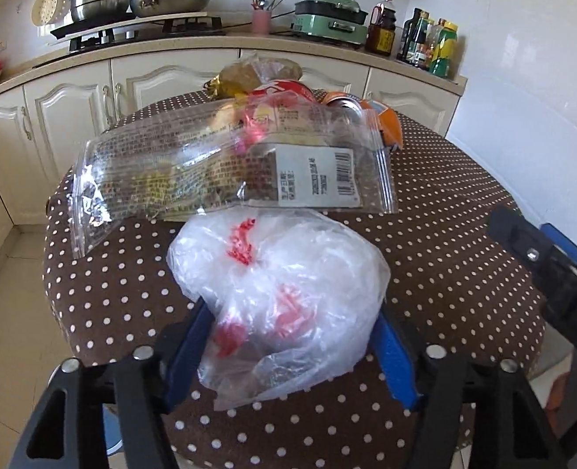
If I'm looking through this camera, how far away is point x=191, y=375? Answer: 3.1 inches
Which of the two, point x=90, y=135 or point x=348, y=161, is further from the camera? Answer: Point x=90, y=135
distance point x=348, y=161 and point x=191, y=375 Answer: 5.4 inches
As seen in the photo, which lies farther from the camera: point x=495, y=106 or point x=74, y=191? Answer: Point x=495, y=106
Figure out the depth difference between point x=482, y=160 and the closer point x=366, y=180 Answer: 23.3 inches
